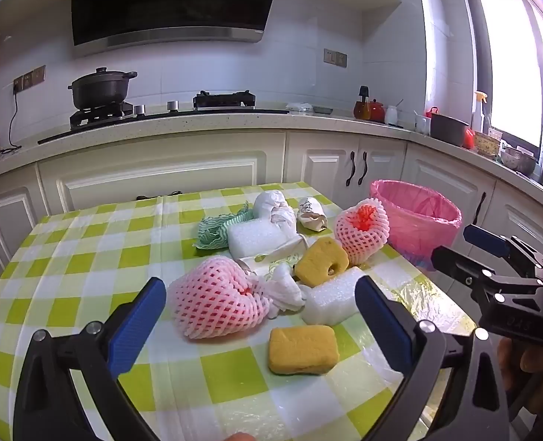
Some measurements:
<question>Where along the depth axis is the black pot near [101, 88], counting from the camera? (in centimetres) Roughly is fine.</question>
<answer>50 cm</answer>
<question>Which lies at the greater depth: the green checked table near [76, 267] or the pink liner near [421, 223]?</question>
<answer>The pink liner</answer>
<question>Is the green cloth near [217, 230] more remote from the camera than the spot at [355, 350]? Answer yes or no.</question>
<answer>Yes</answer>
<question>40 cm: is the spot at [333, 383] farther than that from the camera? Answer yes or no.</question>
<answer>No</answer>
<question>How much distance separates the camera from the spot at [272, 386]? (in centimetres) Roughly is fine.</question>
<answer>18 cm</answer>
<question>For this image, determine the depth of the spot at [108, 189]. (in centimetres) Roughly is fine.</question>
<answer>49 cm</answer>
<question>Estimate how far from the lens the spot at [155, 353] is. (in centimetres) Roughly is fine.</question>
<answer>20 cm</answer>
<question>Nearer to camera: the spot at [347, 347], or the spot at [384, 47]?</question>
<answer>The spot at [347, 347]</answer>
